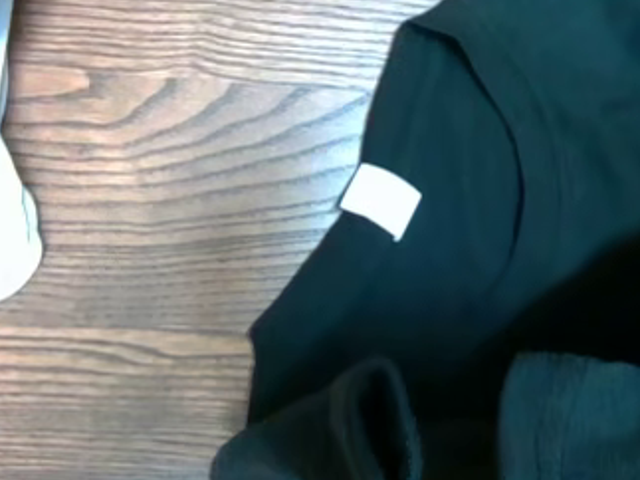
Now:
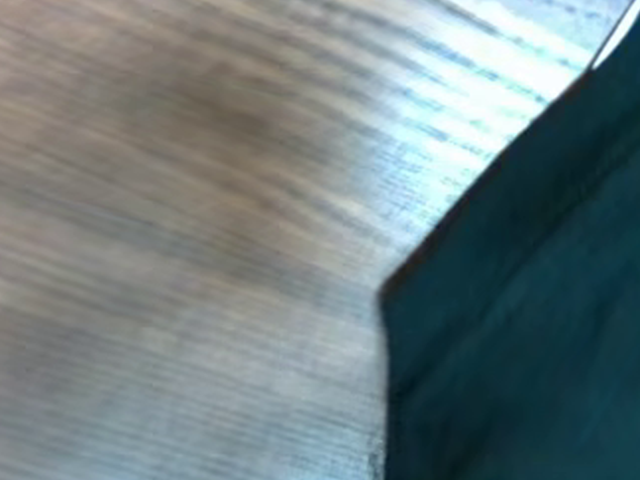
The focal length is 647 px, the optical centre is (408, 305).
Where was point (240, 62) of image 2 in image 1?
[188, 394]
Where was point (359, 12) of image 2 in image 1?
[233, 356]
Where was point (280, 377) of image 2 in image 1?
out of view
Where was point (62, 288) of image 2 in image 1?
out of view
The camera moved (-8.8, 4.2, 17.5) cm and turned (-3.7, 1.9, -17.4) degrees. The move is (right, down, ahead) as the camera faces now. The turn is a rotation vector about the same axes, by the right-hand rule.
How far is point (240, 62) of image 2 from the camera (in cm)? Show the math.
In image 1: (188, 394)
Lens distortion: small
Corrected for the turn = (188, 394) rotated by (3.7, -1.9, 17.4) degrees = (154, 280)
Shift in y = 280 − 62 = 218 px
Pixels from centre = 280 − 305 = -25 px
Depth = (focal length × move down − pixels from centre × move ahead) ÷ shift = (647 × 4.2 − (-25) × 17.5) ÷ 218 = (2717.4 − (-437.5)) ÷ 218 = 3154.9 ÷ 218 = 14.5 cm
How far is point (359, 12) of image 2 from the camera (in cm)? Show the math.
In image 1: (233, 356)
Lens distortion: small
Corrected for the turn = (233, 356) rotated by (3.7, -1.9, 17.4) degrees = (209, 257)
Shift in y = 257 − 12 = 245 px
Pixels from centre = 257 − 305 = -48 px
Depth = (focal length × move down − pixels from centre × move ahead) ÷ shift = (647 × 4.2 − (-48) × 17.5) ÷ 245 = (2717.4 − (-840)) ÷ 245 = 3557.4 ÷ 245 = 14.5 cm
